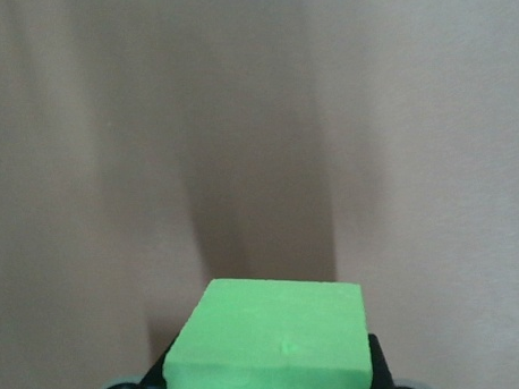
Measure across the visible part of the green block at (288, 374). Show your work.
Physical span ≈ 5.7 cm
Endpoints: (164, 374), (371, 374)
Span in pixels = 371 - 164 = 207 px
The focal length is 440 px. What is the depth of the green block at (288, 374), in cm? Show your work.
Distance = focal length × physical span / span in pixels = 440 × 5.7 / 207 = 12.1 cm
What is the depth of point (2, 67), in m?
0.246
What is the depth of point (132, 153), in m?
0.238
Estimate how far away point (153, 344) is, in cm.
25.3
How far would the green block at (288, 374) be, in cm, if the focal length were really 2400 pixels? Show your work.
Distance = focal length × physical span / span in pixels = 2400 × 5.7 / 207 = 66.1 cm
